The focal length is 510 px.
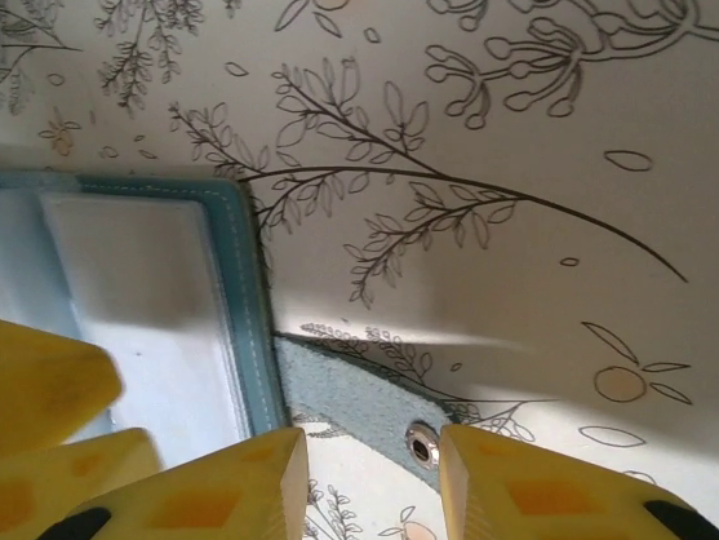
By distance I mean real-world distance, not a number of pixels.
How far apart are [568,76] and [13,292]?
0.525 ft

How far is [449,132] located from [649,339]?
1.98 inches

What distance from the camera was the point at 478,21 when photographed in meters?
0.079

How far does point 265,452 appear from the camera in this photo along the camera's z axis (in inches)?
3.17

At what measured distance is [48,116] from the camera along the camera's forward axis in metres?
0.139

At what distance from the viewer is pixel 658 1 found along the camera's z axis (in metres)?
0.067

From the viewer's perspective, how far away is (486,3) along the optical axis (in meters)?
0.078

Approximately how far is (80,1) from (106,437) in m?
0.099

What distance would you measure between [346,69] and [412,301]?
0.048 meters

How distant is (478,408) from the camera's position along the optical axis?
110 millimetres

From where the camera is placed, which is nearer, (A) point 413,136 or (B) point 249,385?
(A) point 413,136

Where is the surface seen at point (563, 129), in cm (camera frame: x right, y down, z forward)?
(3.3, -2.3, 8.0)

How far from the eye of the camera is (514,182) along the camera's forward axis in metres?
0.087

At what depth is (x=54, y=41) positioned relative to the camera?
12.6 cm

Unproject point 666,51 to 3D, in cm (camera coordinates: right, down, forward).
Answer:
(4.4, -3.1, 6.9)

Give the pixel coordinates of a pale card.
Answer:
[133, 296]

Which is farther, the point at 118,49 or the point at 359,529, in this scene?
the point at 359,529

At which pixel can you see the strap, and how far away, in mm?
(418, 441), 122 mm

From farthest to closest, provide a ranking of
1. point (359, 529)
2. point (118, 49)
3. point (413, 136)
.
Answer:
1. point (359, 529)
2. point (118, 49)
3. point (413, 136)
